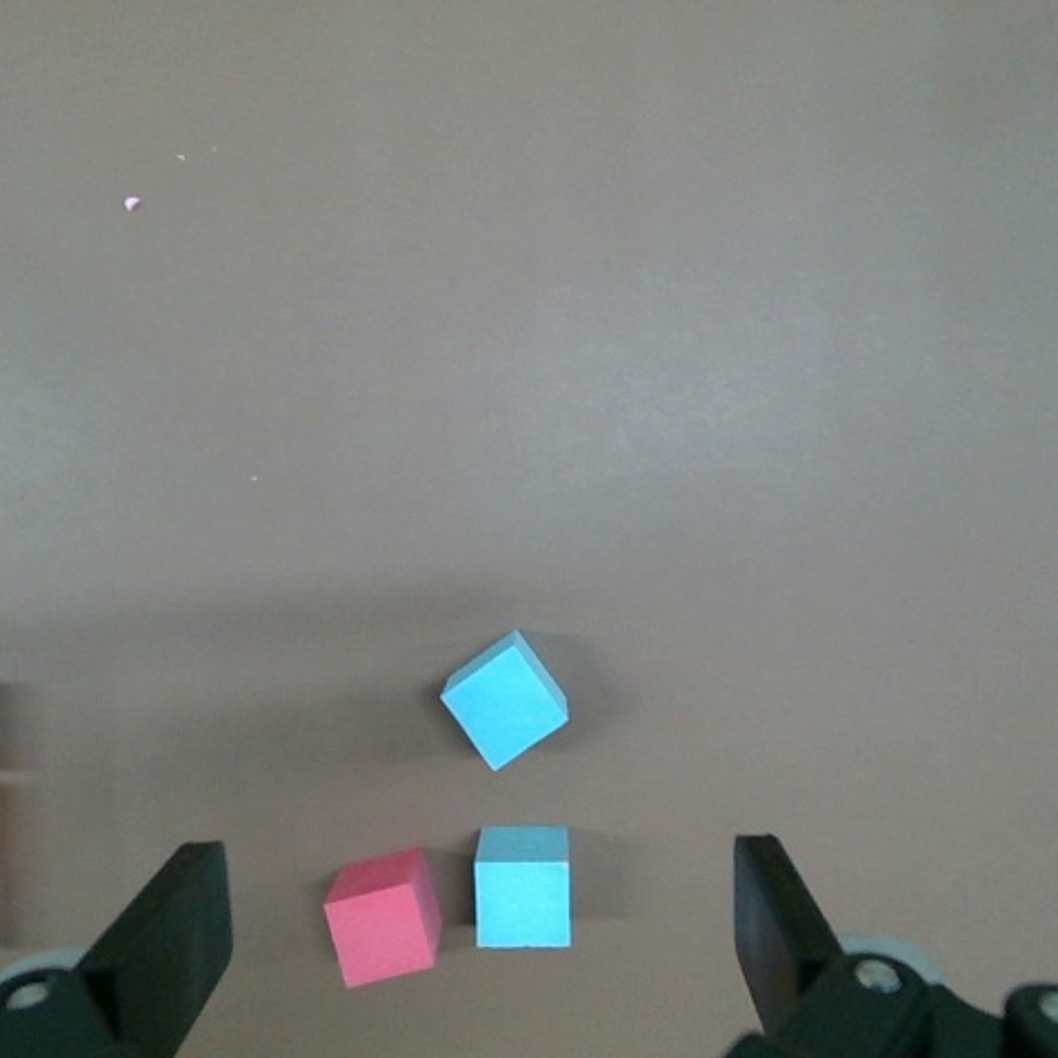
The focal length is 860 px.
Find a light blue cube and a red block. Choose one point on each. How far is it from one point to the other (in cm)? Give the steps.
Light blue cube: pixel (523, 861), depth ≈ 56.6 cm
Red block: pixel (385, 916), depth ≈ 56.0 cm
Gap across the image ≈ 9.7 cm
Depth gap = 56.6 - 56.0 = 0.6 cm
Distance = sqrt(gap across the image^2 + depth gap^2) = sqrt(9.7^2 + 0.6^2) = 9.7 cm
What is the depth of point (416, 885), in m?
0.571
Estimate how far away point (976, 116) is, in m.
0.581
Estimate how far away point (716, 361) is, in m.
0.593
